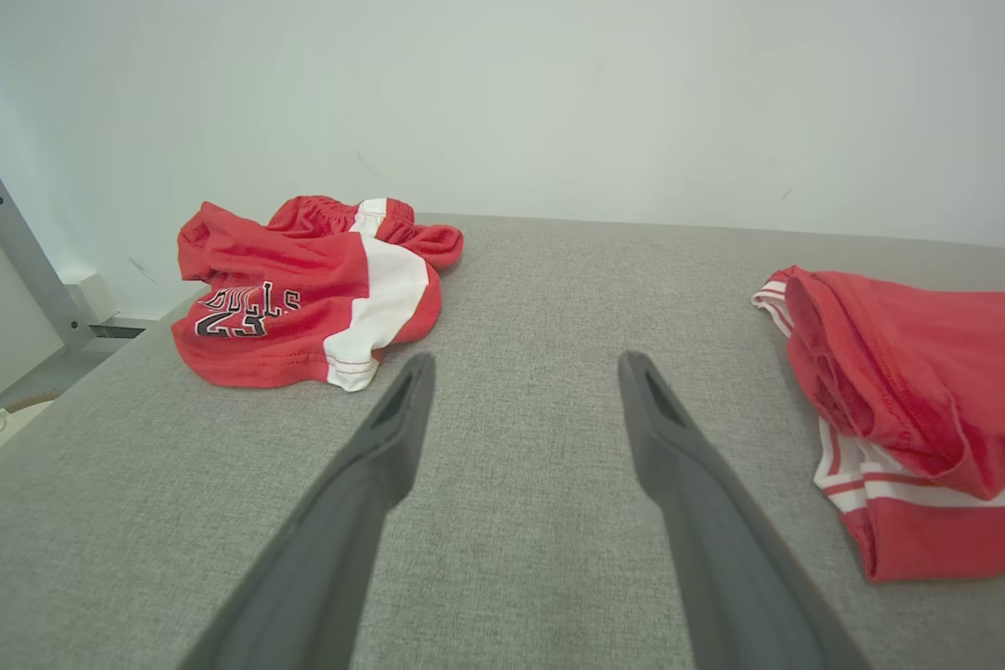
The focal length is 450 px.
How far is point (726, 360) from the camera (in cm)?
26.6
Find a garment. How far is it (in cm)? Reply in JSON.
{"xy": [323, 294], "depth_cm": 28.2}
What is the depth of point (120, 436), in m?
0.241
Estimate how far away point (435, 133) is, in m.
0.605
